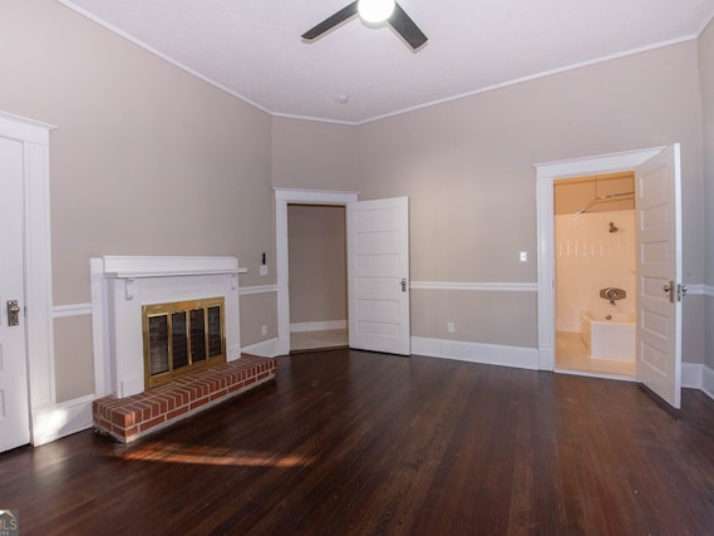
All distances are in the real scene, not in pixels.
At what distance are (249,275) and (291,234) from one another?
2402mm

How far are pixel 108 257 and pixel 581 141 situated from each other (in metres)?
4.55

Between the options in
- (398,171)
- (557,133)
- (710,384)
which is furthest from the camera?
(398,171)

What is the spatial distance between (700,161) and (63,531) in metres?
5.21

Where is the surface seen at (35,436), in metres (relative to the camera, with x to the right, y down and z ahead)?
(-2.22, 1.16, 2.37)

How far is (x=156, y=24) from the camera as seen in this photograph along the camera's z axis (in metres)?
2.83

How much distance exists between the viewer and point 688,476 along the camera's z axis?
2101mm

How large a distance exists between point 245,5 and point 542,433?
3.82 meters

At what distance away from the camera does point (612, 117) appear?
3.66 meters

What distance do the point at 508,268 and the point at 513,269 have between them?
0.05 m

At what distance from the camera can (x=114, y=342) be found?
2725 millimetres

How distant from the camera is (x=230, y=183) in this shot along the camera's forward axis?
3993 millimetres

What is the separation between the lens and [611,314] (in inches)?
214

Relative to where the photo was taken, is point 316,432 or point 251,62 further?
point 251,62

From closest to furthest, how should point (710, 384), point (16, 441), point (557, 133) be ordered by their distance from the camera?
point (16, 441) < point (710, 384) < point (557, 133)

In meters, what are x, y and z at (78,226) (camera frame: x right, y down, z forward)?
(-2.10, -0.31, 2.60)

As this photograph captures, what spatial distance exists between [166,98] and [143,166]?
2.39ft

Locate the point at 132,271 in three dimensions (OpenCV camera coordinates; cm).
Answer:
(-182, 3, 281)

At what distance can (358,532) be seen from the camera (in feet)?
5.29

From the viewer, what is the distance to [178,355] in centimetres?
321

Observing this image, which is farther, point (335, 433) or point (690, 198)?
point (690, 198)

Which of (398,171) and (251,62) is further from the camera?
(398,171)

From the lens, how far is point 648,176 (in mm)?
3344
